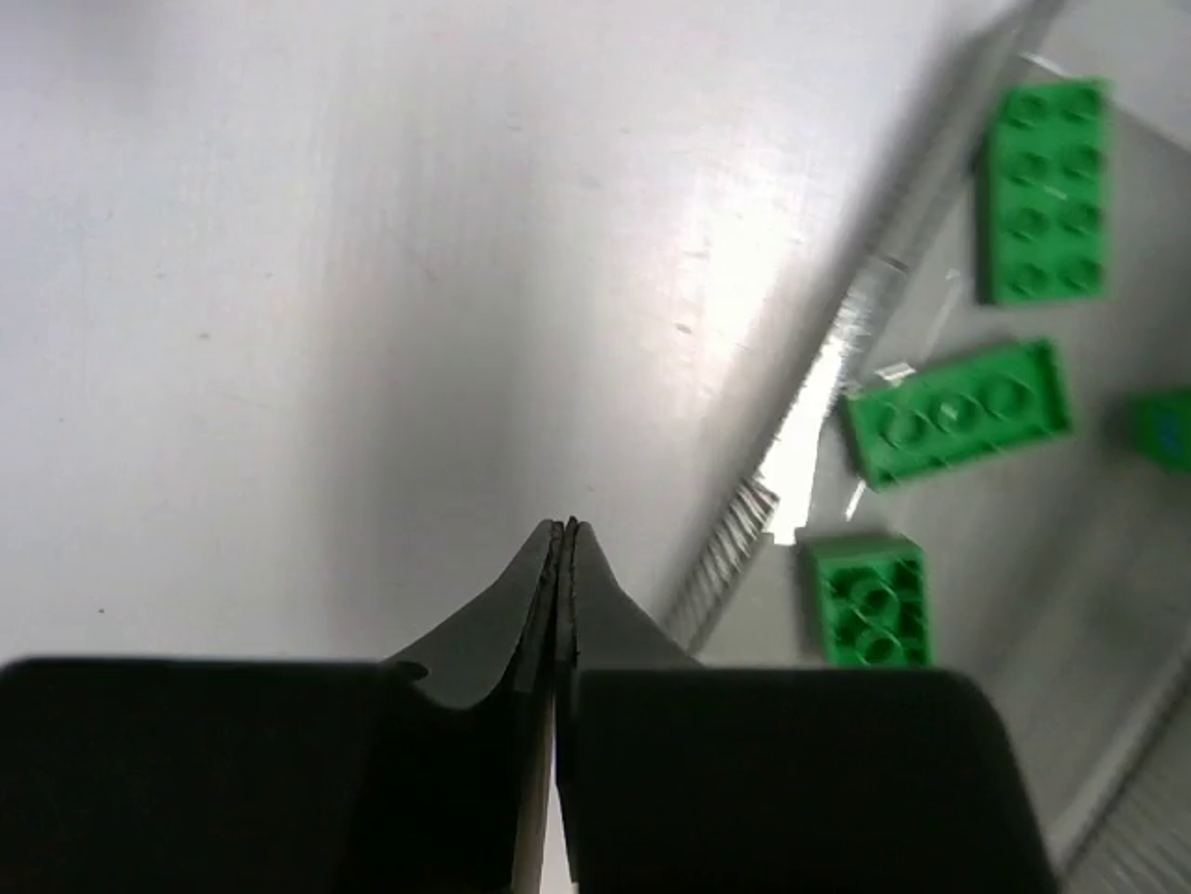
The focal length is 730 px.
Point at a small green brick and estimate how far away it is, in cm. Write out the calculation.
Location: (987, 405)
Endpoints: (854, 445), (1061, 382)
Size in the image = sqrt((1061 - 854)^2 + (445 - 382)^2) = 216 px
True size ≈ 6.7 cm
Depth = focal length * true size / size in the image = 730 * 6.7 / 216 = 22.6 cm
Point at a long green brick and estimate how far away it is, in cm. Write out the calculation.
Location: (869, 582)
Endpoints: (818, 609), (926, 599)
Size in the image = sqrt((926 - 818)^2 + (609 - 599)^2) = 108 px
True size ≈ 3.3 cm
Depth = focal length * true size / size in the image = 730 * 3.3 / 108 = 22.3 cm
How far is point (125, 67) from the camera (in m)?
0.23
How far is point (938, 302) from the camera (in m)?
0.23
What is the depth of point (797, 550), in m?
0.25
